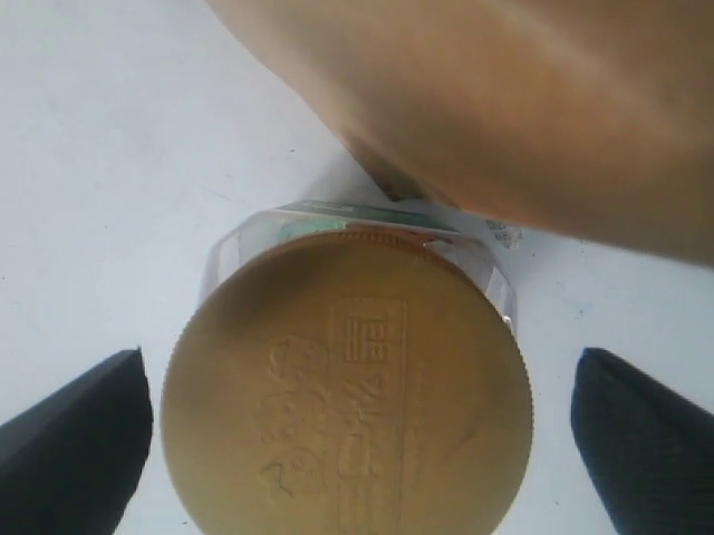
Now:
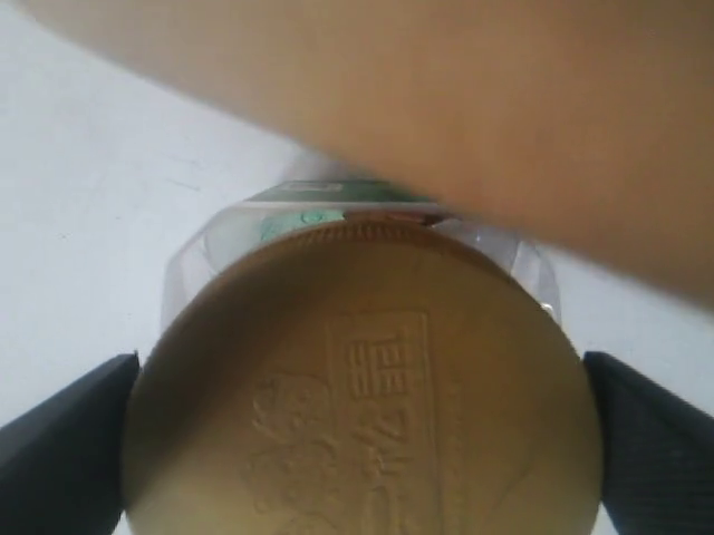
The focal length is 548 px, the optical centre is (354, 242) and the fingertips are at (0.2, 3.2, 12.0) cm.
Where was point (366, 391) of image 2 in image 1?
[355, 357]
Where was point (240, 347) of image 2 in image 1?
[265, 311]
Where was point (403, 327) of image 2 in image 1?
[388, 311]
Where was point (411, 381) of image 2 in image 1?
[390, 354]
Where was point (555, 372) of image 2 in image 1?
[500, 361]
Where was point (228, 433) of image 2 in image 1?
[247, 376]
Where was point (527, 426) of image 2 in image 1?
[474, 399]
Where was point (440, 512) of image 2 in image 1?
[401, 459]
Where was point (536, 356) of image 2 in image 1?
[487, 346]
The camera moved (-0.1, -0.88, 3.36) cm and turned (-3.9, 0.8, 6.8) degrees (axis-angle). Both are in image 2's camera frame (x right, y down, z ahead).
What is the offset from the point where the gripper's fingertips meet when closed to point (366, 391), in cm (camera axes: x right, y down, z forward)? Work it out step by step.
Match in image 1: (355, 357)
Lens distortion: small
Without the rotation = (355, 357) rotated by (3.9, -0.8, -6.8) degrees = (359, 318)
Disparity in y = 318 - 391 = -73 px
Pixels from centre = 318 - 242 = 76 px
Depth = (focal length * move down - pixels from centre * move ahead) / disparity = (548 * (-0.88) - 76 * 3.36) / (-73) = (-482.24 - 255.36) / (-73) = -737.6 / (-73) = 10.1 cm
Right of the camera = (x - centre x) * depth / focal length = (366 - 354) * 10.1 / 548 = 0.2 cm
Down from the camera = (y - centre y) * depth / focal length = (391 - 242) * 10.1 / 548 = 2.7 cm
From the fingertips = (right, down, depth) - fingertips = (0.2, 2.7, 10.1) - (0.2, 3.2, 12.0) = (0.0, -0.5, -1.9) cm
Between the fingers? maybe
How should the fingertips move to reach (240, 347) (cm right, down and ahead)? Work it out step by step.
Match in image 1: (265, 311)
Lens distortion: small
Without the rotation = (265, 311) rotated by (3.9, -0.8, -6.8) degrees = (264, 284)
Disparity in y = 284 - 347 = -63 px
Pixels from centre = 284 - 242 = 42 px
Depth = (focal length * move down - pixels from centre * move ahead) / disparity = (548 * (-0.88) - 42 * 3.36) / (-63) = (-482.24 - 141.12) / (-63) = -623.36 / (-63) = 9.9 cm
Right of the camera = (x - centre x) * depth / focal length = (240 - 354) * 9.9 / 548 = -2.1 cm
Down from the camera = (y - centre y) * depth / focal length = (347 - 242) * 9.9 / 548 = 1.9 cm
From the fingertips = (right, down, depth) - fingertips = (-2.1, 1.9, 9.9) - (0.2, 3.2, 12.0) = (-2.3, -1.3, -2.1) cm
Between the fingers? no
